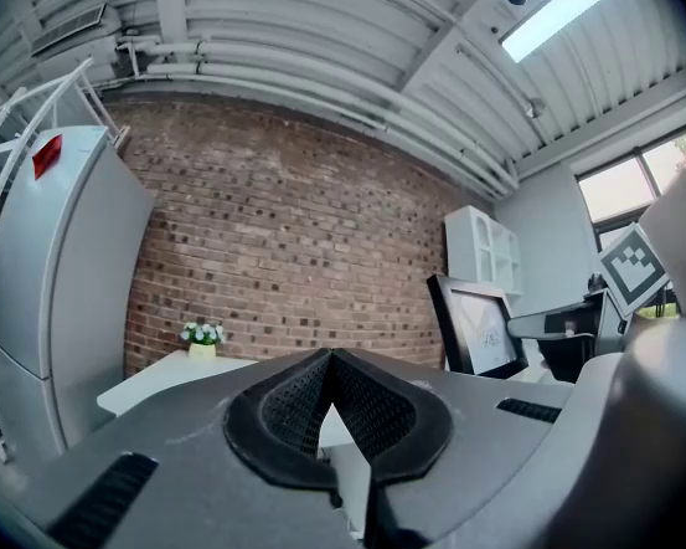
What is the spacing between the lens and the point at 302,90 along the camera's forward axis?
0.95 metres

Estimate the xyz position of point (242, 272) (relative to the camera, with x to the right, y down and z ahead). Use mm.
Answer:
(-536, -3, 924)

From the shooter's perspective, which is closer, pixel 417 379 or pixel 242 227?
pixel 417 379

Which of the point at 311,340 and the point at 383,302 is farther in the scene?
the point at 383,302

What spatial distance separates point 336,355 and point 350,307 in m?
1.06

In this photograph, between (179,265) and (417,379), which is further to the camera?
(179,265)

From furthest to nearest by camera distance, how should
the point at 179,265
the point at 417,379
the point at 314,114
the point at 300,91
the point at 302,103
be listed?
the point at 314,114 > the point at 302,103 > the point at 300,91 > the point at 179,265 > the point at 417,379

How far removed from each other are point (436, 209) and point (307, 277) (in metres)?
1.33

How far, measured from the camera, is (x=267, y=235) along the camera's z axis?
994 millimetres

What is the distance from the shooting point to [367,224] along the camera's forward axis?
126.7 cm

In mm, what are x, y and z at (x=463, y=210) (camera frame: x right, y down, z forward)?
(988, -500, 1353)

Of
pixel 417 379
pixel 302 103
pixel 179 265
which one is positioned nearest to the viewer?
pixel 417 379

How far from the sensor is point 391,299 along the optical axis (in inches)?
50.21

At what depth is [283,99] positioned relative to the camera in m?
1.06

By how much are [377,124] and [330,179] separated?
66.8 centimetres

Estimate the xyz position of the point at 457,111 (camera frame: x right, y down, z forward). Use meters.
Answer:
(1.137, -1.522, 1.282)

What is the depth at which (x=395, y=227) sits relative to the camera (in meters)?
1.36

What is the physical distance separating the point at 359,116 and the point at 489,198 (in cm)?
206.5

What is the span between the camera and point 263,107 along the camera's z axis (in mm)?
1041

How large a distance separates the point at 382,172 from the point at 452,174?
41.07 inches

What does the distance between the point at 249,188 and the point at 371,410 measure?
3.953 ft

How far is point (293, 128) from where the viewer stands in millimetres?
1121

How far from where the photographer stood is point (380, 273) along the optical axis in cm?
126.2
